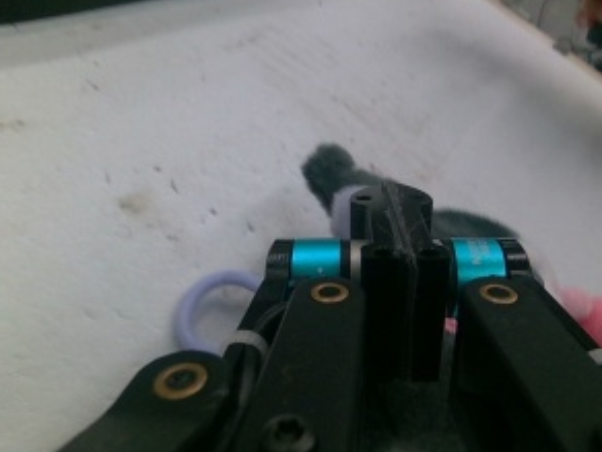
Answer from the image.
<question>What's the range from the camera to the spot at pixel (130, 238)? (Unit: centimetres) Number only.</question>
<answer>14.5</answer>
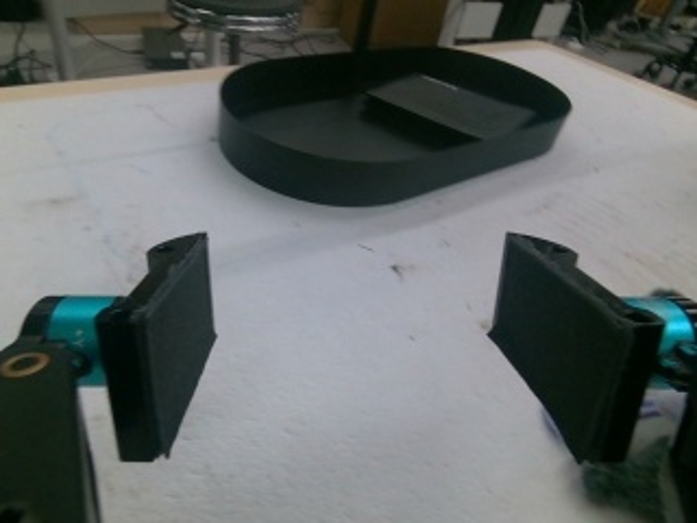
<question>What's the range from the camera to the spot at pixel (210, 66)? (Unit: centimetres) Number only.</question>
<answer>188.8</answer>
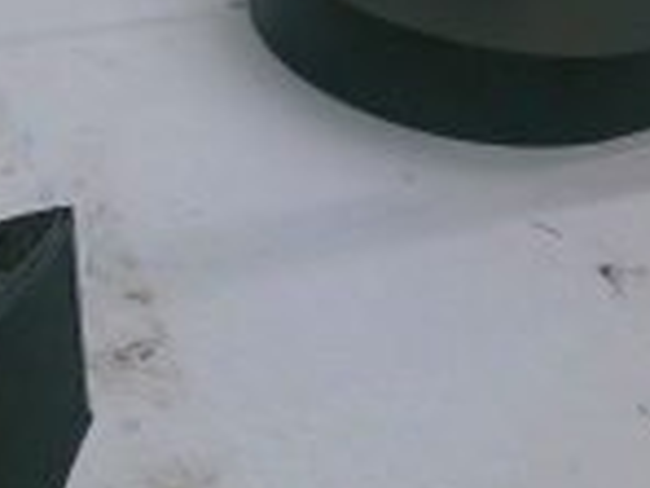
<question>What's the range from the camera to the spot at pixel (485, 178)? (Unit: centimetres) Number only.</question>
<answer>26.4</answer>
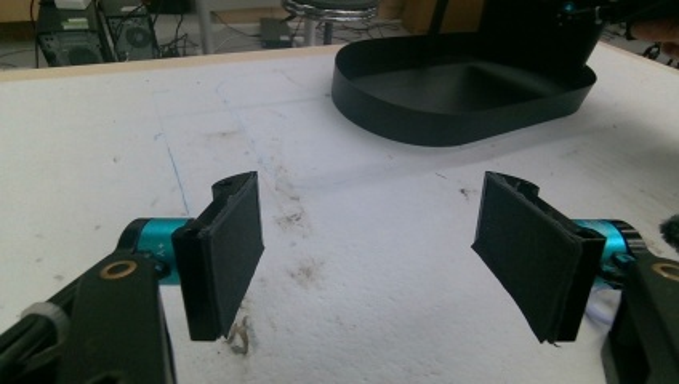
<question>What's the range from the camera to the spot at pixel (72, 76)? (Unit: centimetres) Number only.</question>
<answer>30.3</answer>
